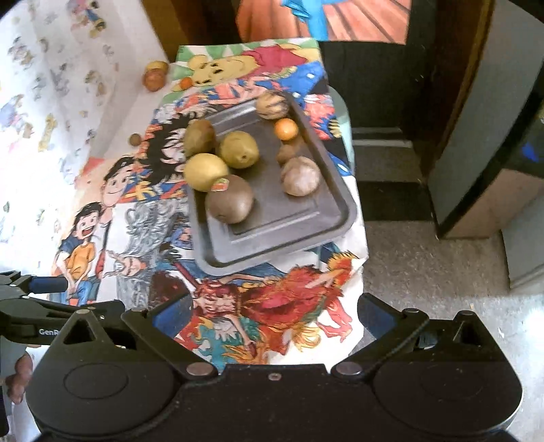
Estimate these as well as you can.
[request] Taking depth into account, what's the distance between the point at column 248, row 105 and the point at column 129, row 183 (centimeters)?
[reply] Around 25.5 centimeters.
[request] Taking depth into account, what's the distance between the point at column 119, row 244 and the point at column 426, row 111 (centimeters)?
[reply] Around 118.5 centimeters.
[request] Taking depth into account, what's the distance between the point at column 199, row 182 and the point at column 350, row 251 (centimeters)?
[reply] Around 20.9 centimeters.
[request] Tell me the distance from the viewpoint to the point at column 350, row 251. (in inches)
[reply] Its depth is about 11.0 inches.
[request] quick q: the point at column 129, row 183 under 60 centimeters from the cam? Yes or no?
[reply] yes
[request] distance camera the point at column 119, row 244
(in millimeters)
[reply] It's about 337 millimeters away.
